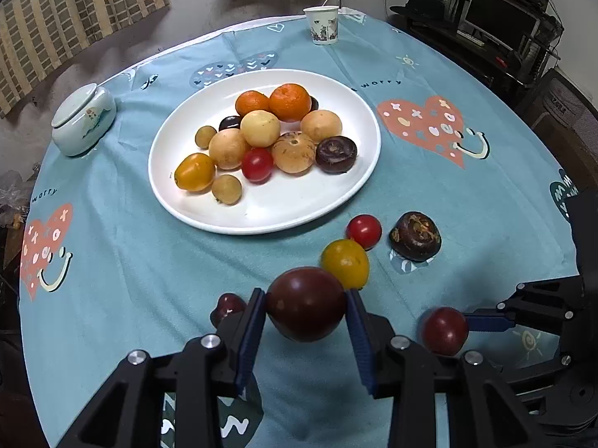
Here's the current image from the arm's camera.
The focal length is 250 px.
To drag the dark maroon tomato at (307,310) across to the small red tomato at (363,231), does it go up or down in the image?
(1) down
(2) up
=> 2
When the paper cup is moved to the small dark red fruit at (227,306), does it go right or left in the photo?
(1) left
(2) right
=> 1
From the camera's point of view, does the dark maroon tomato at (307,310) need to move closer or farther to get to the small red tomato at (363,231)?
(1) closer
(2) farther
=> 2
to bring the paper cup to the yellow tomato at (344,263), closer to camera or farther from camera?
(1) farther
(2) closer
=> 2
